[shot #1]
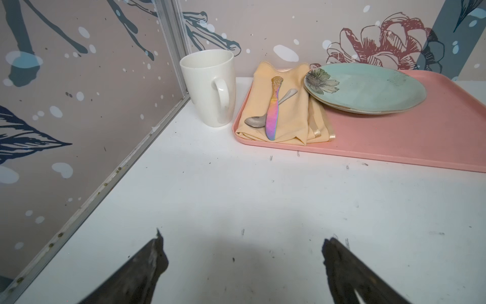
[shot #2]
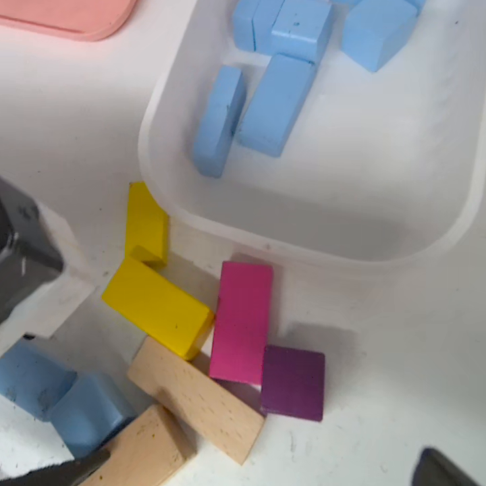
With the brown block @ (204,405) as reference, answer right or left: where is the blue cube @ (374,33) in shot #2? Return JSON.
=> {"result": "right"}
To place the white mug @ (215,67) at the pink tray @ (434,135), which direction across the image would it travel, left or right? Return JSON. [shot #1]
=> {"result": "right"}
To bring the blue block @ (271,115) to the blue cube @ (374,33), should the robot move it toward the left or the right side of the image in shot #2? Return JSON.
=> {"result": "right"}
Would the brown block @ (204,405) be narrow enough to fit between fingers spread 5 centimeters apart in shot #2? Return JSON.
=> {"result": true}
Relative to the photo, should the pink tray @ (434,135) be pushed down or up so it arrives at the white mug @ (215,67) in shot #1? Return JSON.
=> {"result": "up"}
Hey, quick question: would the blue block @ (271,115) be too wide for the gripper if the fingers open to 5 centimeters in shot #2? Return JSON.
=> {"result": false}
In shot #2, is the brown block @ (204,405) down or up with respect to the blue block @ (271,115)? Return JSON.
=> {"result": "down"}
